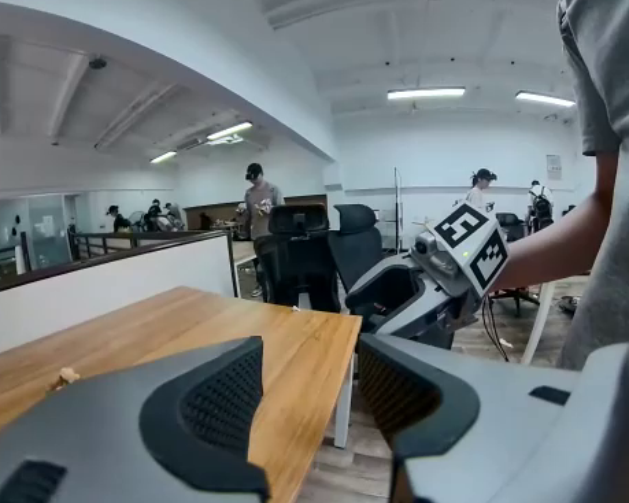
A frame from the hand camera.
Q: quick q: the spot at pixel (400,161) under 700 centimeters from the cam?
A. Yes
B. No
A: A
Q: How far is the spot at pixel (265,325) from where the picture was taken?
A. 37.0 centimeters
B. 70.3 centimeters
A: B
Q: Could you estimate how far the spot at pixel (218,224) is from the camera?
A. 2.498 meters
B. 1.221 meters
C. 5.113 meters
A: C
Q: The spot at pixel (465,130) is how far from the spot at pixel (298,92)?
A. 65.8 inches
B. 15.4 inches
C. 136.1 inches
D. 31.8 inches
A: C
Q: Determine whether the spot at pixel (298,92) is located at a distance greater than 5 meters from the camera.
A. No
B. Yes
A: A
